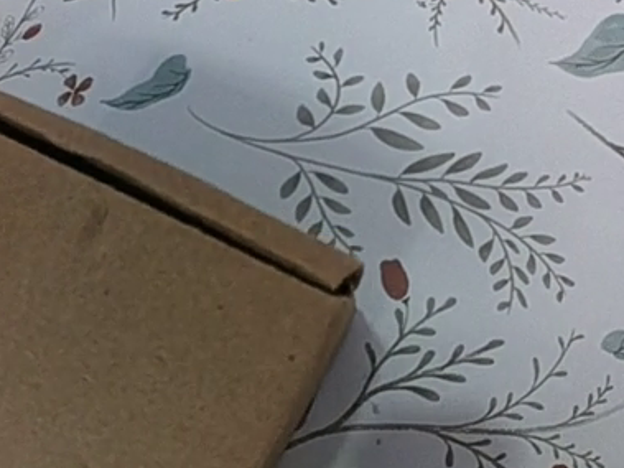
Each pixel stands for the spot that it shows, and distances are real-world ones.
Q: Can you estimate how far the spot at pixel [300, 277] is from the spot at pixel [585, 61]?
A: Around 4.2 inches
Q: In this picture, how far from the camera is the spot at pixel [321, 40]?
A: Around 5.9 inches
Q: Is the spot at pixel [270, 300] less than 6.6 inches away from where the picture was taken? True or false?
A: True
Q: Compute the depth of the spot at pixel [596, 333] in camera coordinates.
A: Around 4.6 inches
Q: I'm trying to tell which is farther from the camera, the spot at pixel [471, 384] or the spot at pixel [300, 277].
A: The spot at pixel [471, 384]
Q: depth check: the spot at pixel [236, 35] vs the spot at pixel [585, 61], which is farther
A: The spot at pixel [236, 35]
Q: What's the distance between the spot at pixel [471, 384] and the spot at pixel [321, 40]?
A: Around 3.8 inches
